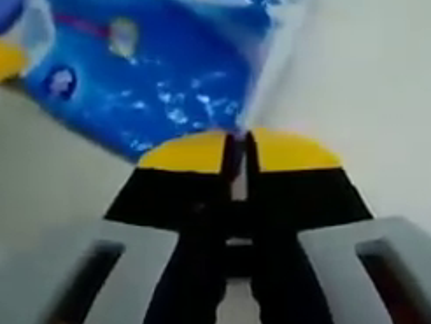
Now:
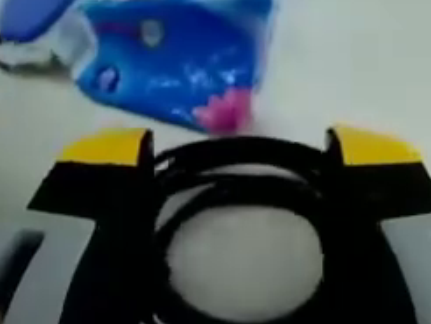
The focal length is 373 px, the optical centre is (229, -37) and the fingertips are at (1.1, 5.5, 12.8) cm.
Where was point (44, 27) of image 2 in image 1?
[11, 18]
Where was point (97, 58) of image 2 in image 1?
[52, 54]
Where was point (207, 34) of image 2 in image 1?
[190, 41]
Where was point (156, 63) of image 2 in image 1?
[124, 71]
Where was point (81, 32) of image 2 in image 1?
[38, 18]
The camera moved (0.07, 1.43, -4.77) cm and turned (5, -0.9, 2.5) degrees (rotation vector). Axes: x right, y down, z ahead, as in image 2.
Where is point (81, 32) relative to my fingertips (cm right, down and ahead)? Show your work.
Same point in image 1: (38, 18)
Lens distortion: significant, but it mostly cancels in the depth
Without the rotation = (38, 18) rotated by (-5, 0.9, -2.5) degrees = (45, 60)
Parallax in x = 45 − 81 = -36 px
Pixels from centre = 45 − 229 = -184 px
Depth = (focal length × move right − pixels from centre × move ahead) ÷ parallax = (373 × 0.07 − (-184) × (-4.77)) ÷ (-36) = (26.11 − 877.68) ÷ (-36) = -851.57 ÷ (-36) = 23.7 cm
Right of the camera ≈ -10.2 cm
Down from the camera ≈ 4.7 cm
From the fingertips = (right, down, depth) − fingertips = (-10.2, 4.7, 23.7) − (1.1, 5.5, 12.8) = (-11.3, -0.8, 10.9) cm
Between the fingers? no
